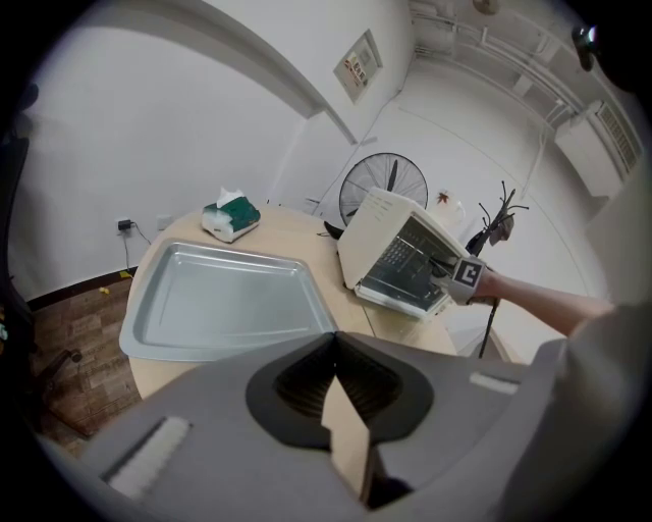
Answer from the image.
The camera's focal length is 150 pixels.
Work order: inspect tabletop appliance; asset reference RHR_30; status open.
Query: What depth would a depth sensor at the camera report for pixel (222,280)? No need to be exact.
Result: 9 in
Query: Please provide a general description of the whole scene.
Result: The view shows a room with white walls, in which a metal tray, a green-and-white tissue pack and a pale box-shaped appliance rest on a light-coloured table. A person's arm reaches in from the right towards the appliance, holding a device with a square black-and-white marker. A fan stands behind the table, and part of a gripper is visible in the foreground.
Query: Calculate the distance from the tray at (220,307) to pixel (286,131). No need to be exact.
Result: 50 in
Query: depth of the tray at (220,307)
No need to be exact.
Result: 8 in
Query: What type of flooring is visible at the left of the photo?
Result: Brown wood-look flooring
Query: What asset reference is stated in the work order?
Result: RHR_30
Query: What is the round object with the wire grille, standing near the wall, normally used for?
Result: Circulating air
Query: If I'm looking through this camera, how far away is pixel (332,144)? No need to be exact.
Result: 49 in
